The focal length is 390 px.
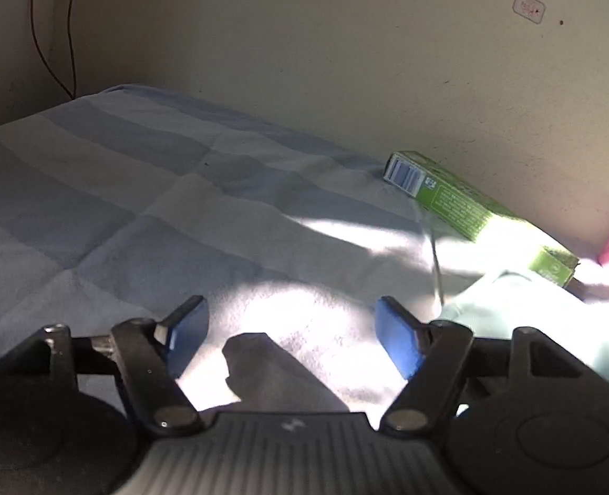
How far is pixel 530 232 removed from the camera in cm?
28.6

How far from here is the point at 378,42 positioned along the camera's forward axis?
345mm

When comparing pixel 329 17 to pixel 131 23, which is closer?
pixel 329 17

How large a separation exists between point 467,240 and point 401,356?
0.744 feet

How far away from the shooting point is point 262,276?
21.0cm

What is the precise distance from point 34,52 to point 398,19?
45.4cm

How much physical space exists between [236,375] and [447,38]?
0.35 m

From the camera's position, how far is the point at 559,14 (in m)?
0.28

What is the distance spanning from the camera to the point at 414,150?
14.60 inches

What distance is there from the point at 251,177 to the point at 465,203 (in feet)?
0.59

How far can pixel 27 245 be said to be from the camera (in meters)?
0.17

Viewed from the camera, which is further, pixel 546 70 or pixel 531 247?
pixel 546 70

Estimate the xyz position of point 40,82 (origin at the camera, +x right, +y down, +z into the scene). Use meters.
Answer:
(-0.356, -0.215, 0.406)

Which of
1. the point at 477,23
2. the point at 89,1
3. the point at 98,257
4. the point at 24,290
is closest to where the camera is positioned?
the point at 24,290

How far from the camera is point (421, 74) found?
13.89 inches

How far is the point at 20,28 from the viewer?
1.116 feet

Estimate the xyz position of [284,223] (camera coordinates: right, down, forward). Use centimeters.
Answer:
(-1.3, -1.6, 25.6)
